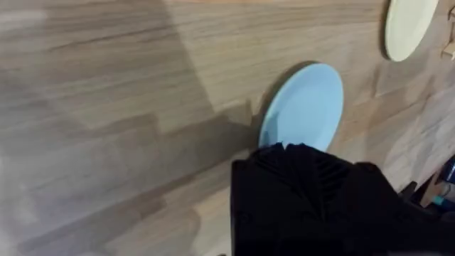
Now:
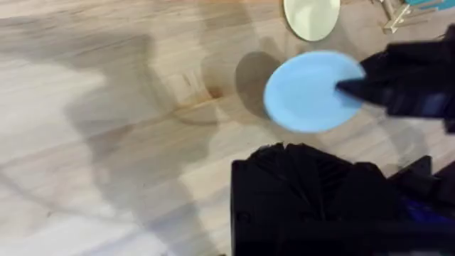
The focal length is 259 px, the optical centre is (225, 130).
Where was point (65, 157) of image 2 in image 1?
out of view
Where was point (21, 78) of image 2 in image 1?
out of view
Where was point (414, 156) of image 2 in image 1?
[406, 183]
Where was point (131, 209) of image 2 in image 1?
out of view
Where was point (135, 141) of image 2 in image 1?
[151, 216]
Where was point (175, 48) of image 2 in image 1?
[250, 54]
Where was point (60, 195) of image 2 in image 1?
out of view
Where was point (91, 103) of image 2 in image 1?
[76, 161]
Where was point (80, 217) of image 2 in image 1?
out of view
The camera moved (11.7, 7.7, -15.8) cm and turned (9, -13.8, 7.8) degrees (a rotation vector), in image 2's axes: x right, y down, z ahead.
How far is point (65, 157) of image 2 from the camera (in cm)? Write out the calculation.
Same point in image 1: out of view, so can't triangulate
Depth by eye ≈ 30.0 cm
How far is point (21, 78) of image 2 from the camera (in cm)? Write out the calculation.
Same point in image 1: out of view, so can't triangulate
Depth by eye ≈ 26.8 cm
